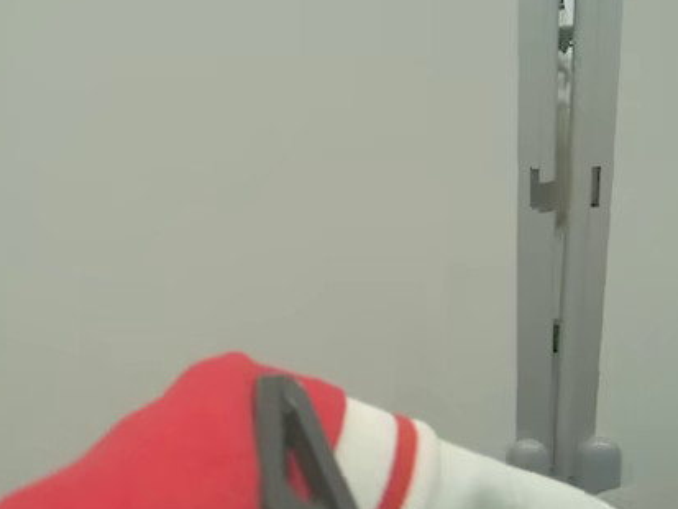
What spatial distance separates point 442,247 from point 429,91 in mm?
141

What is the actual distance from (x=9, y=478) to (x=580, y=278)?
0.628 metres

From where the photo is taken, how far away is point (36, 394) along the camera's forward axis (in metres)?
0.816

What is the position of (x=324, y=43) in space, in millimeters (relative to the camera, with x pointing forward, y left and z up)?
(737, 16, 184)

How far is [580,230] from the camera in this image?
2.529 ft

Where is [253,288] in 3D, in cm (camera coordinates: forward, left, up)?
(78.7, 8.5, -3.4)

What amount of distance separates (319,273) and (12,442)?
0.388 m

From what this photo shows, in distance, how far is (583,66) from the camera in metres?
0.739

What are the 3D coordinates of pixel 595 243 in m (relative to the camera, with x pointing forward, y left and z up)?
(0.772, -0.226, 0.007)

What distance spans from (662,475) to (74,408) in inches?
23.31

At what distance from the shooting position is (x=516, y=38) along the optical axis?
2.415 feet

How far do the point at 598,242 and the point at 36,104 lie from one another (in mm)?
532

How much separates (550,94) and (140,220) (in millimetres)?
387

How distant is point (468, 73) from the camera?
743 millimetres

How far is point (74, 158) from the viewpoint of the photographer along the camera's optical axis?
2.491 feet

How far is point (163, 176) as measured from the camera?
0.763 meters

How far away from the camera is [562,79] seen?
2.446ft

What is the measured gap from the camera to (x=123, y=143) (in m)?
0.757
